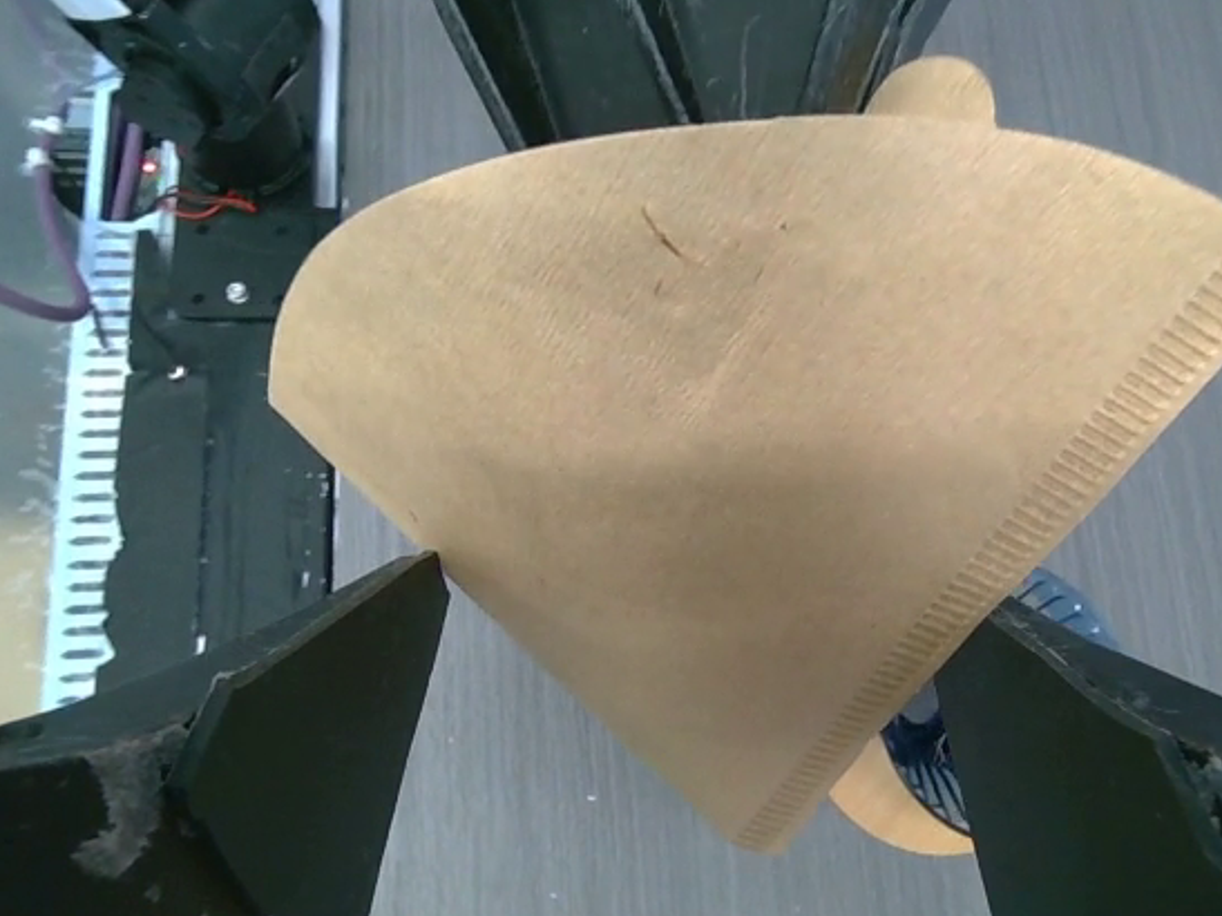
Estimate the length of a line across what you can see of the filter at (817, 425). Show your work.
Actual size ≈ 9.3 cm
Endpoints: (412, 187), (1042, 558)
Size in pixels = sqrt((1042 - 412)^2 + (558 - 187)^2) = 731 px
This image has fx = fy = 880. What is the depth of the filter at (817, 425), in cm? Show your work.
Depth = focal length * actual size / size in pixels = 880 * 9.3 / 731 = 11.2 cm
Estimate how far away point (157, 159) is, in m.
0.480
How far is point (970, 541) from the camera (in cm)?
11.2
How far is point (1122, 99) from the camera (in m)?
0.608
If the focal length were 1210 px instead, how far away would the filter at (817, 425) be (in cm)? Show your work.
Depth = focal length * actual size / size in pixels = 1210 * 9.3 / 731 = 15.4 cm
